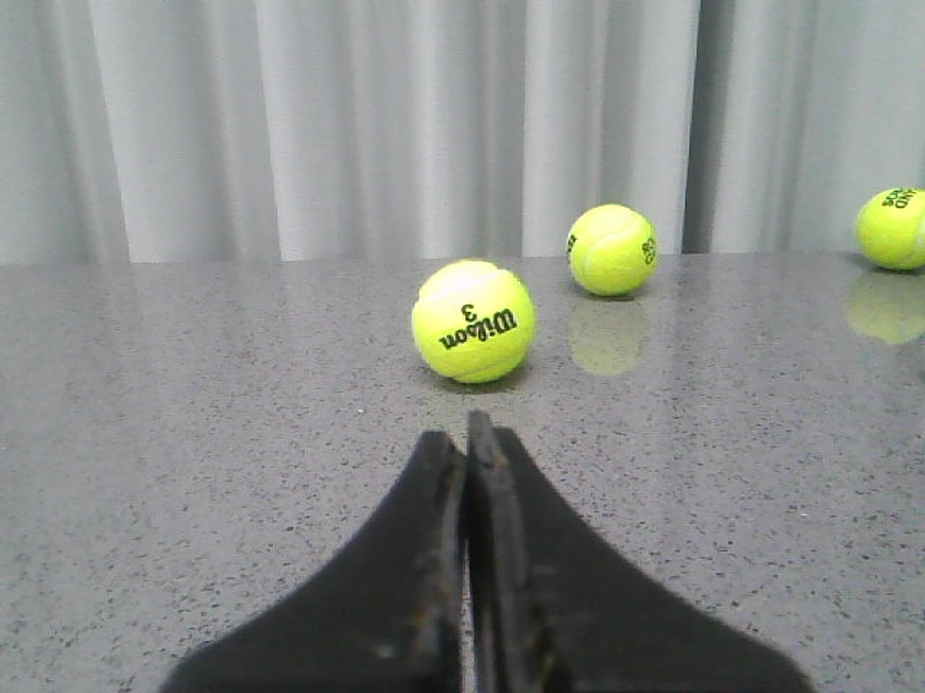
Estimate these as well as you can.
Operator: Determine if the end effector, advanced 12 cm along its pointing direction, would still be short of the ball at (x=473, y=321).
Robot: yes
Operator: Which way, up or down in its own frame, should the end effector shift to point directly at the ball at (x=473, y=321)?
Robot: down
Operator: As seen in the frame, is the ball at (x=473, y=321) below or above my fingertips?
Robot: above
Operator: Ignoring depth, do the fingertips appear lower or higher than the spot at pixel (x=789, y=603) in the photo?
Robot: higher
